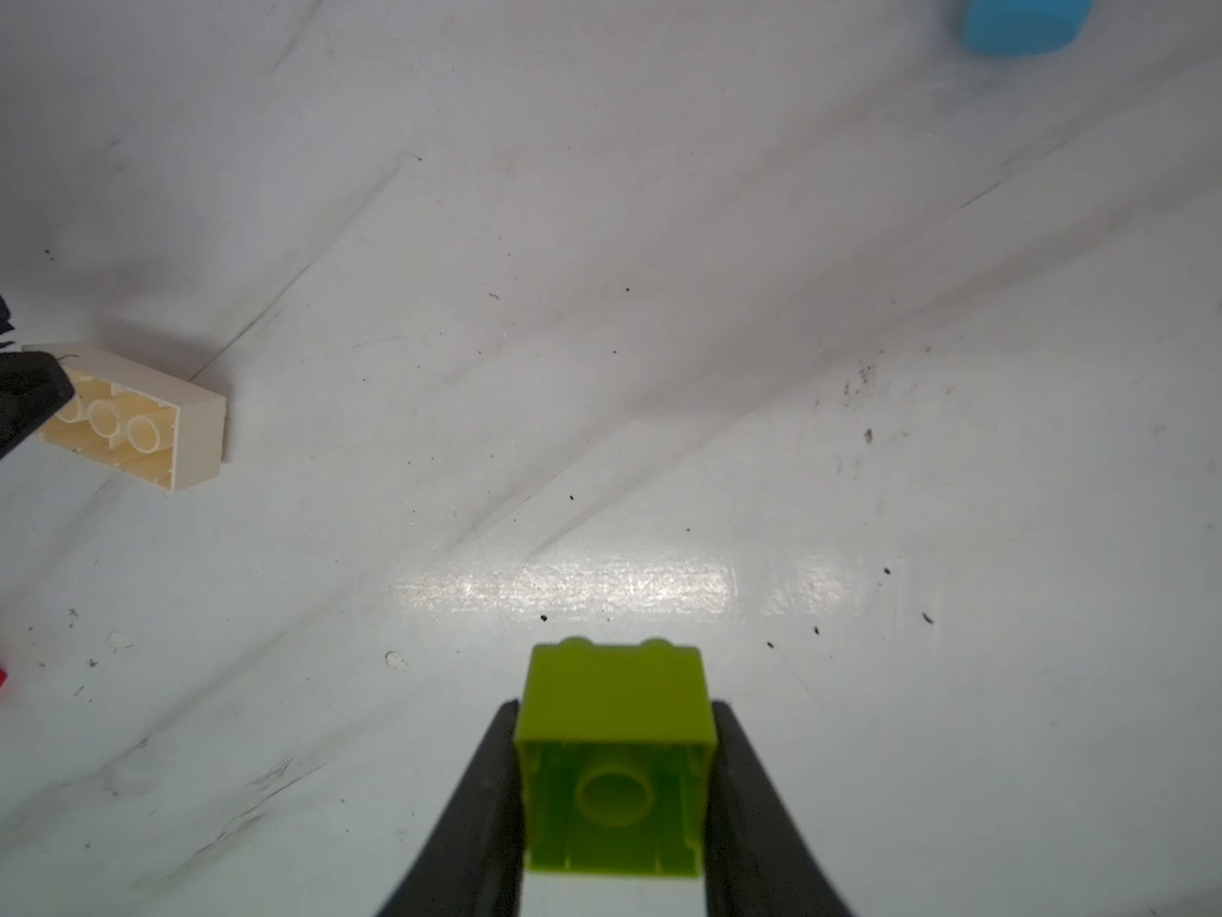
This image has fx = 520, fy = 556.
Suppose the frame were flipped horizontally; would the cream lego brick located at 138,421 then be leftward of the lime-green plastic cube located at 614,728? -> No
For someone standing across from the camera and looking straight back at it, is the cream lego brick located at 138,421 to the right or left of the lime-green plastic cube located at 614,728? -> Right
